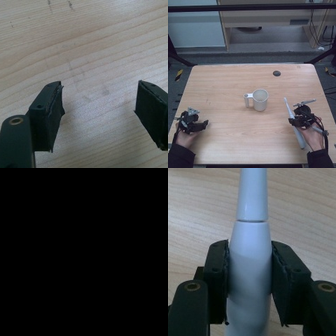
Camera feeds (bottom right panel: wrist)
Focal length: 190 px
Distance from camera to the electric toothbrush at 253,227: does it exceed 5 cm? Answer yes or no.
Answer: yes
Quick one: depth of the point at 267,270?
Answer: 9.3 cm
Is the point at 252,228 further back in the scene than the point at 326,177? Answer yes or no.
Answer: no
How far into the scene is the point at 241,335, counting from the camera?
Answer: 9.7 cm
